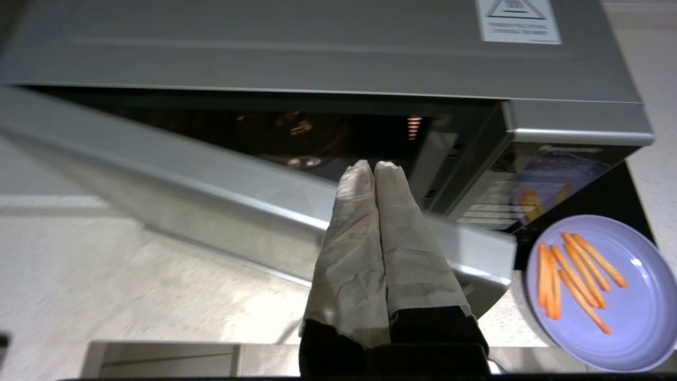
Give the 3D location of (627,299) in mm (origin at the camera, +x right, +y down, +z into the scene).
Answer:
(387, 143, 458)

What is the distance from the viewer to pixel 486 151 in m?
0.278

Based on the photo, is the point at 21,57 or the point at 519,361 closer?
the point at 21,57

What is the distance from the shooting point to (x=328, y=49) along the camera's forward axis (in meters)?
0.263

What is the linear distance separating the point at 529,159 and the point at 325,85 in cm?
17.0

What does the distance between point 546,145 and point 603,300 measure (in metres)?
0.333

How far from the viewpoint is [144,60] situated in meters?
0.238

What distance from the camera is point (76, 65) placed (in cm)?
22.9

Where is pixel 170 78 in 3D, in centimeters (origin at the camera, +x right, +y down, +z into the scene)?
(-11.4, -7.8, 23.3)

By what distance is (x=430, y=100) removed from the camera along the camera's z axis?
0.254 m

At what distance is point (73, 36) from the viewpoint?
24.1 cm

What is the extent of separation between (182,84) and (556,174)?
0.303 metres

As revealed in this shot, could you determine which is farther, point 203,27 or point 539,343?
point 539,343

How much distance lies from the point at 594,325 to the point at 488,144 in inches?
13.69

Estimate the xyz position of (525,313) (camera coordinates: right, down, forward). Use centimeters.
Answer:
(24.9, 16.1, 45.7)

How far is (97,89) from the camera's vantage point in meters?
0.226

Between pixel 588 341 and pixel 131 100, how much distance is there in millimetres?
567

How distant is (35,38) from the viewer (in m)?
0.237

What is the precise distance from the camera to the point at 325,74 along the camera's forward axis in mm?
250

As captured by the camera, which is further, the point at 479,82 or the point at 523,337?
the point at 523,337

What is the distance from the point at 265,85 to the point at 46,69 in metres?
0.142
